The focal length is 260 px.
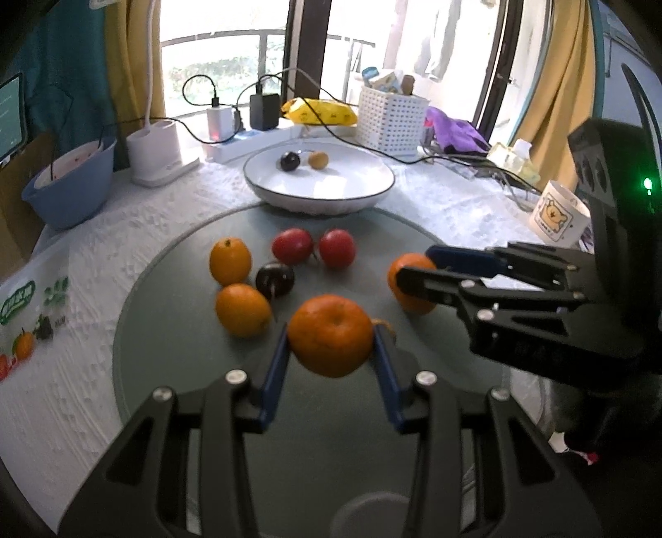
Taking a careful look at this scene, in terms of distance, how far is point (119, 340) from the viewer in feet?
0.438

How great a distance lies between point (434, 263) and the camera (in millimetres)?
175

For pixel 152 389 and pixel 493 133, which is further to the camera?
pixel 493 133

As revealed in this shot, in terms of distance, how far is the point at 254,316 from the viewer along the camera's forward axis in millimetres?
144

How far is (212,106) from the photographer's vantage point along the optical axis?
31.1 centimetres

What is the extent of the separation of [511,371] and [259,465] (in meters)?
0.193

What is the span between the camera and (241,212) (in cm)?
25.1

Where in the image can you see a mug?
(559,217)

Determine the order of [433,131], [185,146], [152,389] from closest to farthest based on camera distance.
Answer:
[152,389] < [185,146] < [433,131]

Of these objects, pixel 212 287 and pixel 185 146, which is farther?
pixel 185 146

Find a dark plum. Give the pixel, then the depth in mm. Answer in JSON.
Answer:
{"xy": [274, 279], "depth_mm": 168}

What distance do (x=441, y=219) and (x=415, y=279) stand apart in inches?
7.08

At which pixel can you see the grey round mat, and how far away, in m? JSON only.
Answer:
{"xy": [174, 331], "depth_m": 0.150}

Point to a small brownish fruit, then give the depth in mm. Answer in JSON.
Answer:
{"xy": [383, 325], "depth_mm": 114}

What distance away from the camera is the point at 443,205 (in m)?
0.309

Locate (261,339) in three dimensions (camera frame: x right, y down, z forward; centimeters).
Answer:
(-4.4, 4.7, 15.8)

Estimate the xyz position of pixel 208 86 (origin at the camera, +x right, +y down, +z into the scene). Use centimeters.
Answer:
(-89.5, -134.1, 137.0)

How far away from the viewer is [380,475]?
10.3cm

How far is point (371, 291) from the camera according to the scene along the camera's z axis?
0.642 feet

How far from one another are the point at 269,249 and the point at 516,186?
1.542ft

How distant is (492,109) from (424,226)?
95.8 centimetres
